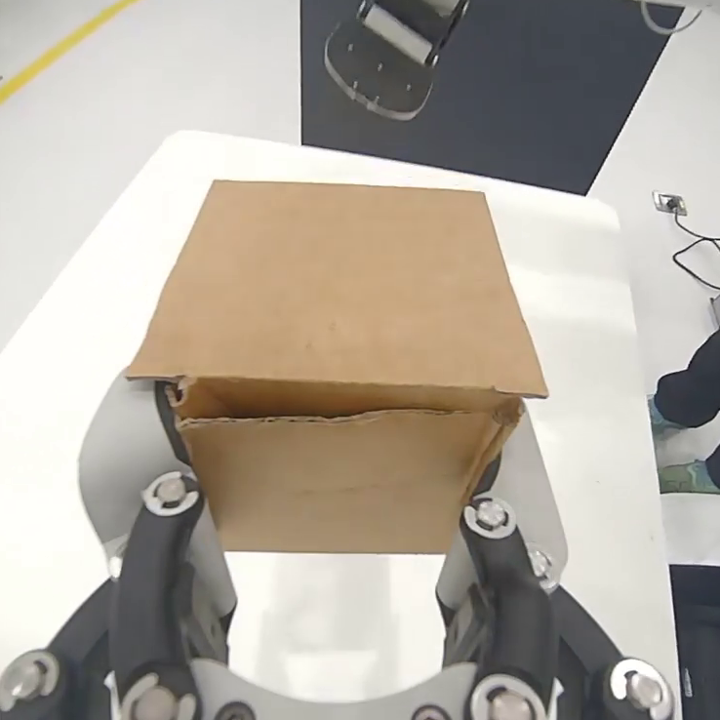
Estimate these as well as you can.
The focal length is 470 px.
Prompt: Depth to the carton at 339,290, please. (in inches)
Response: It's roughly 4.3 in from the lens.

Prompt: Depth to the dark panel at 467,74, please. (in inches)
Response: It's roughly 38.6 in from the lens.

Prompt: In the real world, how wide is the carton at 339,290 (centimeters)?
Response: Something like 8.4 cm.

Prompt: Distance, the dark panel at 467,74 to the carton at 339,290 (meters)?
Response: ~1.143 m

